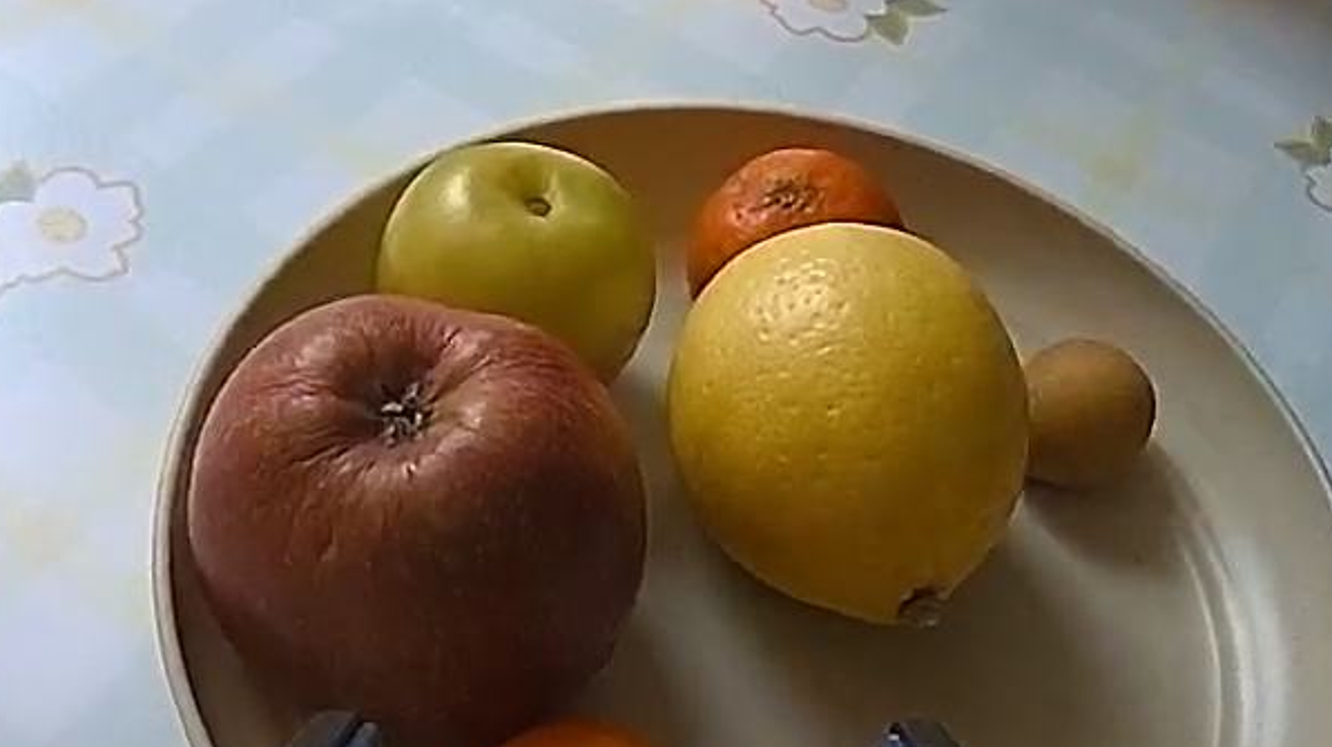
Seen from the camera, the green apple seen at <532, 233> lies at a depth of 26 centimeters.
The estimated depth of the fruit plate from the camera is 28 centimeters.
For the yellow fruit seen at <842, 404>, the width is 6 centimeters.
